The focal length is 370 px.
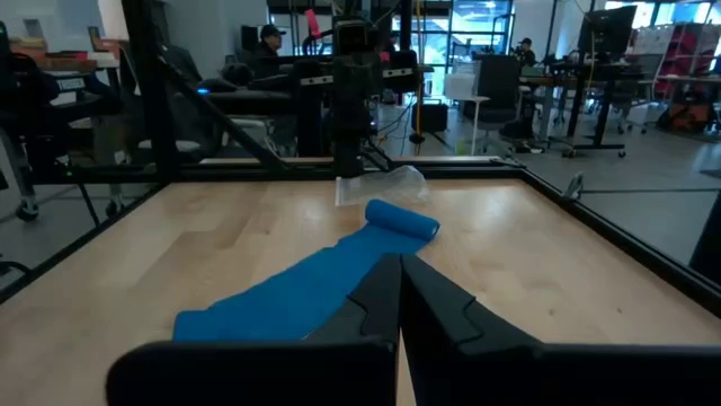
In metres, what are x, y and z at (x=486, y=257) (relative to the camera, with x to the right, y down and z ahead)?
(0.154, 0.066, 0.460)

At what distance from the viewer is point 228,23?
477.4 cm

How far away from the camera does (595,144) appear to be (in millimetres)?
4127

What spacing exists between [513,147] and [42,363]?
4.507 meters

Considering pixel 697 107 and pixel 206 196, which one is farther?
pixel 697 107

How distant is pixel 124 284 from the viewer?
0.402 m

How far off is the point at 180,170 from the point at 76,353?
1.613ft

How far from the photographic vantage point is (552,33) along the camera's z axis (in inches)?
178.76

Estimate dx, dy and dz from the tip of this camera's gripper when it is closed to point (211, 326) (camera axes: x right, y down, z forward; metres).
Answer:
(-0.151, 0.093, 0.228)

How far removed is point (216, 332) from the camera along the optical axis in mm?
330

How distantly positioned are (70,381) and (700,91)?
6.372 m

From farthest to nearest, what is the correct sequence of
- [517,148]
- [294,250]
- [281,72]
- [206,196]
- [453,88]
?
[517,148]
[453,88]
[281,72]
[206,196]
[294,250]

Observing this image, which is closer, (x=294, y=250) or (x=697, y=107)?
(x=294, y=250)

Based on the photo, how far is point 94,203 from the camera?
687 millimetres

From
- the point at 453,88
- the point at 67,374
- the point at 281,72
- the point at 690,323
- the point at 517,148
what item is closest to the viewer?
the point at 67,374

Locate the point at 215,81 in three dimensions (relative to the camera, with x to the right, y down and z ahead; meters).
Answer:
(-0.467, -0.389, 1.159)

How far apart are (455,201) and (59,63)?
103.07 inches

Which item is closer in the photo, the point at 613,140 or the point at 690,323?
the point at 690,323

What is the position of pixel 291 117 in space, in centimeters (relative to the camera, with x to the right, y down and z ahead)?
(-23.7, -28.6, 121.0)

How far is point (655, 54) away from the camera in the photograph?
4469mm

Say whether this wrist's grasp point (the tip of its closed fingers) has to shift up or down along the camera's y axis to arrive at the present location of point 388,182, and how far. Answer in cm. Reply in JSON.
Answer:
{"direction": "up", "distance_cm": 5.9}

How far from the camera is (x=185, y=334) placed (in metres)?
0.326

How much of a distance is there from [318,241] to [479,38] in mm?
4751

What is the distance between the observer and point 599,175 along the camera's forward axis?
3.375 metres

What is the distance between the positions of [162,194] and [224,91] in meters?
0.582

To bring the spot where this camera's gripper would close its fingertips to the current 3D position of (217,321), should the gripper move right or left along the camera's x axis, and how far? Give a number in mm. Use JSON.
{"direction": "left", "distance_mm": 147}

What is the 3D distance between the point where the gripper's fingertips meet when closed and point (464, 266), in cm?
35.3
